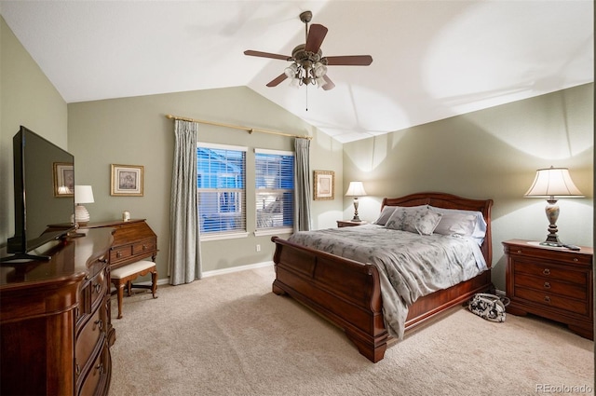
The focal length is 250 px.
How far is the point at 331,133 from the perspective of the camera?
5.37 metres

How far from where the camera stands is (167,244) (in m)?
3.81

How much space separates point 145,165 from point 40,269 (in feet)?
9.47

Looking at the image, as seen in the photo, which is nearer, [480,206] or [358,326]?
[358,326]

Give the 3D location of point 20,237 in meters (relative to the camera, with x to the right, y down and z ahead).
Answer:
(-1.35, 0.19, 1.23)

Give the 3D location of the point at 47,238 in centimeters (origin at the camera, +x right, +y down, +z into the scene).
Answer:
(-150, 24, 152)

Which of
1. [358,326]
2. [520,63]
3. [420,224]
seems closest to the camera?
[358,326]

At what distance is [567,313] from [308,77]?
3.31m

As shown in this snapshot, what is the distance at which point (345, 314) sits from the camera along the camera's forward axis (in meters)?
2.31

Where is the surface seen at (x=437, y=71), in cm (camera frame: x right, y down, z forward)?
(163, -148, 297)

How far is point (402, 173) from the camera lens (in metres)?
4.44

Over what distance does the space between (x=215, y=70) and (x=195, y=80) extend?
382mm

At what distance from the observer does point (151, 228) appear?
363 cm

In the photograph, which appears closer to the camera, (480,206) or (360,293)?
(360,293)

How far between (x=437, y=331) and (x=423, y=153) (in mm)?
2708

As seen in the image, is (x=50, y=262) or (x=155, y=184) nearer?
(x=50, y=262)

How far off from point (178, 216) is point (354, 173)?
3.49 metres

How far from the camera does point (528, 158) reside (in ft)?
10.00

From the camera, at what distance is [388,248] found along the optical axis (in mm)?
2447

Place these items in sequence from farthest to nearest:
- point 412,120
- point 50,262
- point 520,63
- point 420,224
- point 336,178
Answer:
point 336,178, point 412,120, point 420,224, point 520,63, point 50,262

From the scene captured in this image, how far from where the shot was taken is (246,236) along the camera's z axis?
4.51 meters

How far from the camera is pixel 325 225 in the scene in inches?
215

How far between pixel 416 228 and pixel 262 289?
88.8 inches
